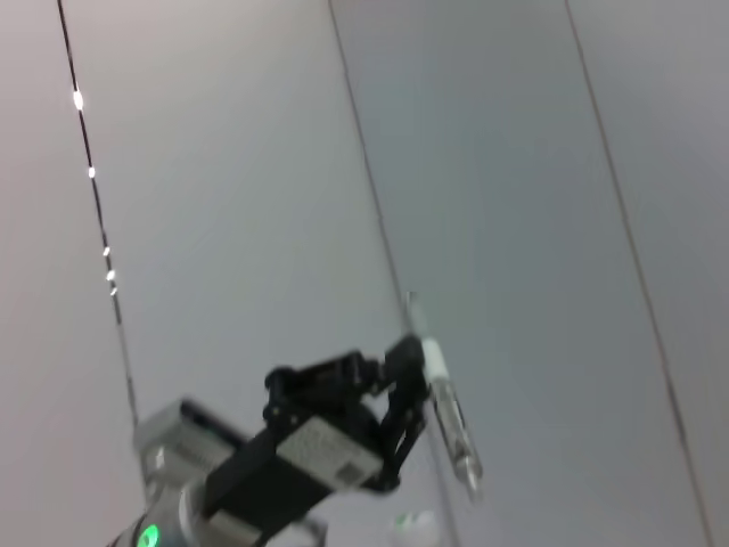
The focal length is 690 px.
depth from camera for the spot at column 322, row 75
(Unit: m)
It's 0.988 m away.

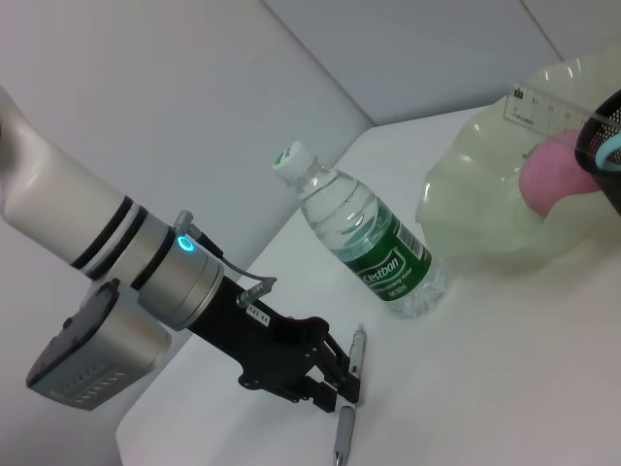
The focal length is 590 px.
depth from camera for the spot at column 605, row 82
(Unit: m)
It's 0.472 m away.

